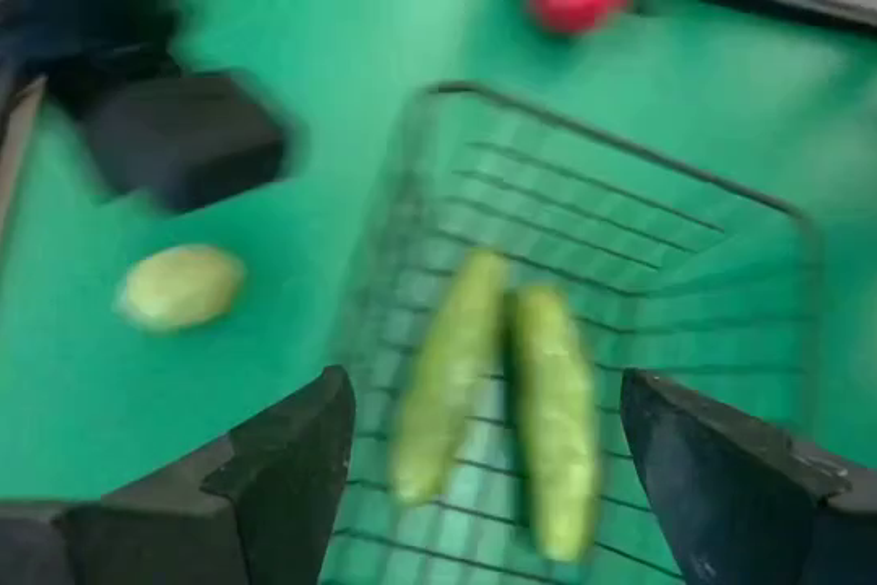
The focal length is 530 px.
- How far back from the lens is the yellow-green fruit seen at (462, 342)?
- 30.6 cm
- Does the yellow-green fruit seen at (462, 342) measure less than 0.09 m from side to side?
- Yes
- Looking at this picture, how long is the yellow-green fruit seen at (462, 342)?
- 15.8 cm
